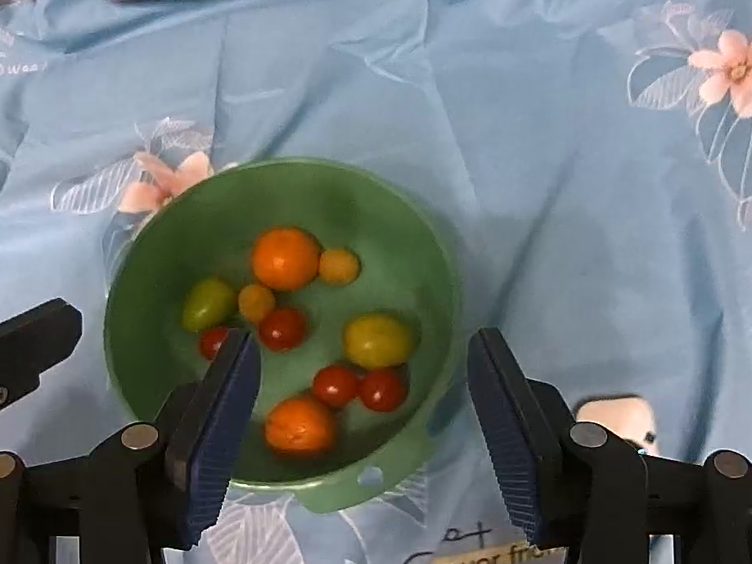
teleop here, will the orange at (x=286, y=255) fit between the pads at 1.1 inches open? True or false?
False
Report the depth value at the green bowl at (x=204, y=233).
13.2 inches
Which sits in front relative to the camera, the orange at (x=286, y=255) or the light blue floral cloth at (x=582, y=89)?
The orange
